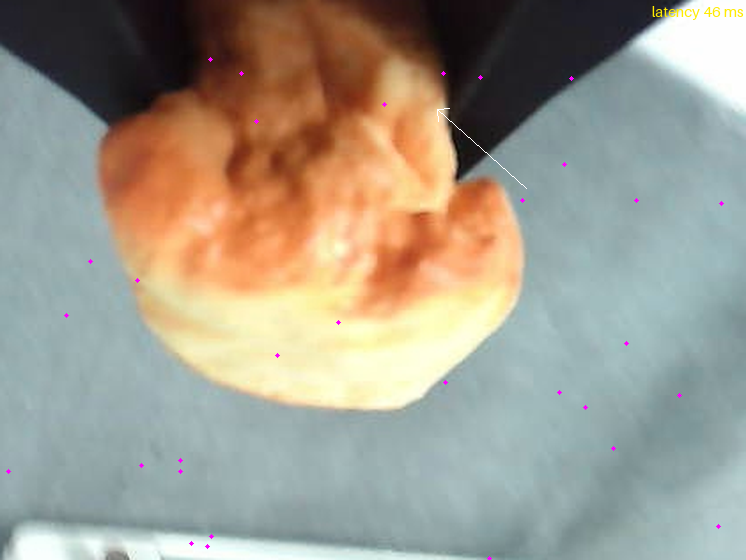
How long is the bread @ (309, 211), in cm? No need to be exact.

approximately 5 centimetres

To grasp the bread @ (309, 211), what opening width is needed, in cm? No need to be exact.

approximately 4 centimetres

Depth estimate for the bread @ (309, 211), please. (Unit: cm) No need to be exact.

approximately 8 centimetres

